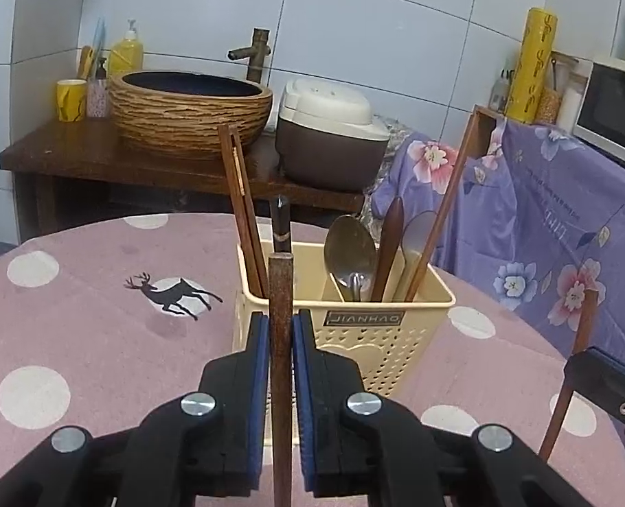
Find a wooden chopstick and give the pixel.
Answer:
(281, 442)

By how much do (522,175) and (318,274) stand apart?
946 mm

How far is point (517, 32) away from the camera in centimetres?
117.3

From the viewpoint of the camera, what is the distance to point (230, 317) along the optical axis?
0.449 metres

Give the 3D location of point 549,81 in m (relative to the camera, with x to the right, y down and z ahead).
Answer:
(0.734, -0.500, 1.060)

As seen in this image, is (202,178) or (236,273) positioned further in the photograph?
(202,178)

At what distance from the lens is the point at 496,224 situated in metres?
0.963

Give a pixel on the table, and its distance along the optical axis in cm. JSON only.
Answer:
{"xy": [20, 325], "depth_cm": 34.5}

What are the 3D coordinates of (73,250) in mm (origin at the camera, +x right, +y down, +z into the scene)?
(-302, 2, 473)

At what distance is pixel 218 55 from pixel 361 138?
1.933 ft

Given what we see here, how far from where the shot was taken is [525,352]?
1.608 ft

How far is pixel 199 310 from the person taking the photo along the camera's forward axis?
0.444 meters

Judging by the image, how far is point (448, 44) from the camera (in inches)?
46.07

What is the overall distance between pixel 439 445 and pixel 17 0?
98.2 cm

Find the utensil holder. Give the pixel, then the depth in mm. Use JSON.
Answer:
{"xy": [384, 339], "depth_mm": 274}

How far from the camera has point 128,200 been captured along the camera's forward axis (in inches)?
42.81

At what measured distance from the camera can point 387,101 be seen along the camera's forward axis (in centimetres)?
124.2

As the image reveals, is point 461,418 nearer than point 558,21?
Yes

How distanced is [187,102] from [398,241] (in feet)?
1.959

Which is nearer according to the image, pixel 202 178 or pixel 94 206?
pixel 202 178
